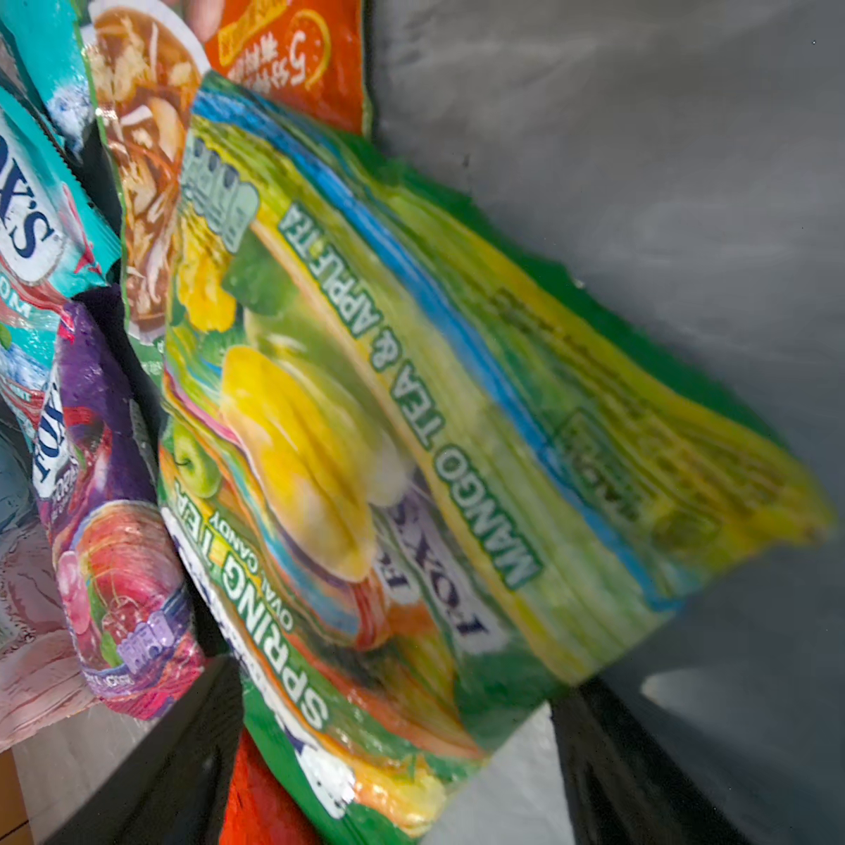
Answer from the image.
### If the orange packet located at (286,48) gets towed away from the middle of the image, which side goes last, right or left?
right

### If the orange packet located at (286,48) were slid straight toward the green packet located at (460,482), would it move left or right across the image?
right

